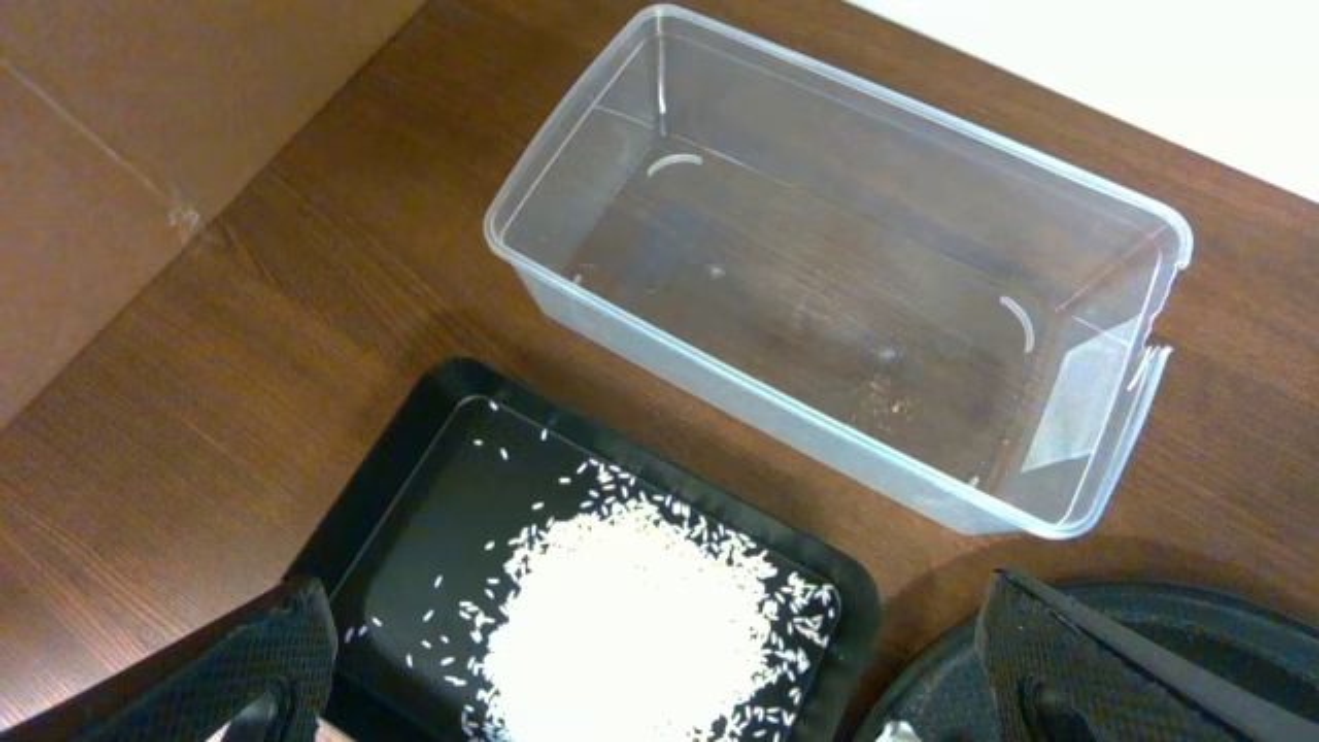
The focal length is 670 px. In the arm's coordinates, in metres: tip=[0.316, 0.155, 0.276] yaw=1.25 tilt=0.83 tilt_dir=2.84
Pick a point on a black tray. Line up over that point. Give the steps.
Black tray: pixel (437, 497)
Spot straight below the gripper: (671, 631)
Error right in the image ≈ -0.136 m
Error up in the image ≈ 0.072 m
Image right, in the arm's axes = (cos(yaw), sin(yaw)) = (cos(1.25), sin(1.25)) = (0.315, 0.949)
Image up, in the arm's axes = (-sin(yaw), cos(yaw)) = (-0.949, 0.315)
Move = error right × image right + error up × image up = -0.136 × (0.315, 0.949) + 0.072 × (-0.949, 0.315) = (-0.111, -0.106) m
Goal = tip + move = (0.316, 0.155) + (-0.111, -0.106) = (0.205, 0.049) m
Distance to move = √((-0.111)² + (-0.106)²) = 0.153 m
Lined up to begin with (within 0.02 m)? 0.153 ≥ 0.02, so no
